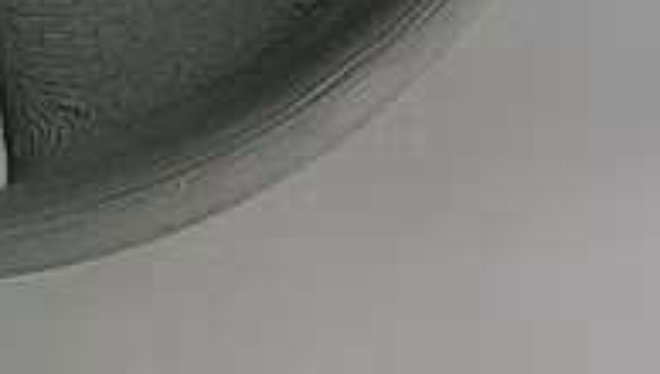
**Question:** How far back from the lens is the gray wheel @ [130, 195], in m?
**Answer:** 0.112 meters

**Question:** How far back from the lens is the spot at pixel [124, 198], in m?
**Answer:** 0.112 meters

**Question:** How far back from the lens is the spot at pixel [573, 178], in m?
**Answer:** 0.379 meters

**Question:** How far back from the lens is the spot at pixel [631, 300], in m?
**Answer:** 0.367 meters

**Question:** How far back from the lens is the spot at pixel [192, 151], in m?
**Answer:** 0.115 meters

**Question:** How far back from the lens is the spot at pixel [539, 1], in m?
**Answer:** 0.391 meters

